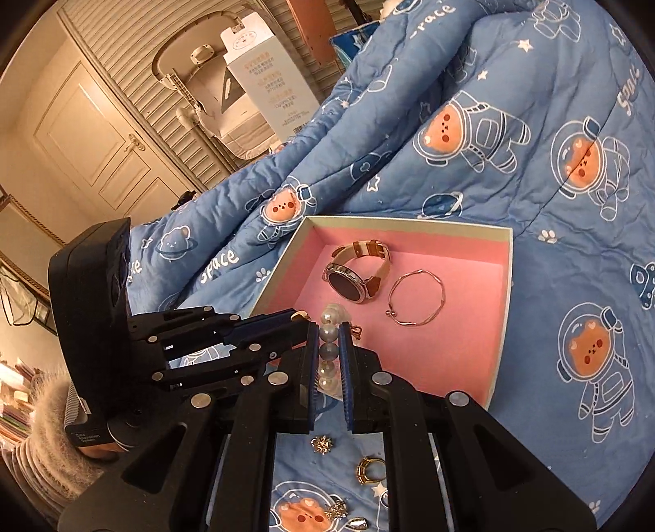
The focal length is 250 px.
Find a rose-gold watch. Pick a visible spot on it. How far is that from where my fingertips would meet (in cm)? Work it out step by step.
Where the fingertips would meet: at (329, 333), depth ~ 12.9 cm
Rose-gold watch: at (355, 289), depth ~ 21.2 cm
Forward = object depth - fingertip depth = 21.2 - 12.9 = 8.3 cm
Right of the fingertips ~ 2.3 cm
Down from the fingertips ~ -1.5 cm
Total distance = sqrt(forward**2 + right**2 + down**2) = sqrt(8.3**2 + 2.3**2 + (-1.5)**2) = 8.7 cm
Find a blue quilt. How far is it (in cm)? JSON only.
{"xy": [510, 113], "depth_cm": 13.9}
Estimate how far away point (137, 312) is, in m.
0.31
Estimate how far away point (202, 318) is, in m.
0.17
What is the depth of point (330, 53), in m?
0.50
